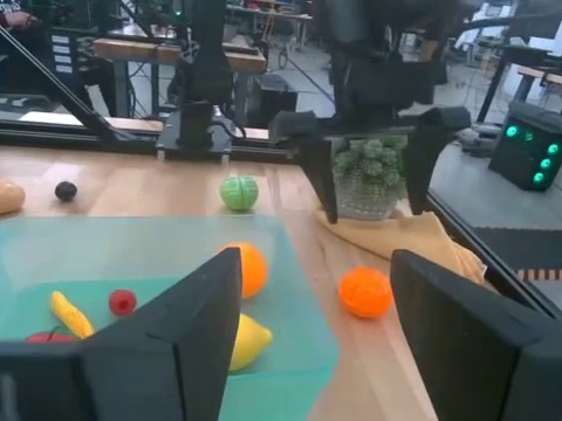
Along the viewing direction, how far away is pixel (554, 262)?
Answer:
The distance between the lens and pixel (554, 262) is 213.2 centimeters.
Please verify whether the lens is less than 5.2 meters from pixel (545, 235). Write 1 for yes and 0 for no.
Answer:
1
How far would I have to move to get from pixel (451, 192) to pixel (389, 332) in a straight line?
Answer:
The segment joining pixel (451, 192) and pixel (389, 332) has a length of 276.6 centimeters.
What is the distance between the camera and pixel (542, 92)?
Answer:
The distance between the lens and pixel (542, 92) is 357.2 centimeters.
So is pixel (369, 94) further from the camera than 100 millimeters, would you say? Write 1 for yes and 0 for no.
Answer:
1
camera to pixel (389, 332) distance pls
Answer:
Looking through the camera, pixel (389, 332) is about 36.0 centimeters away.
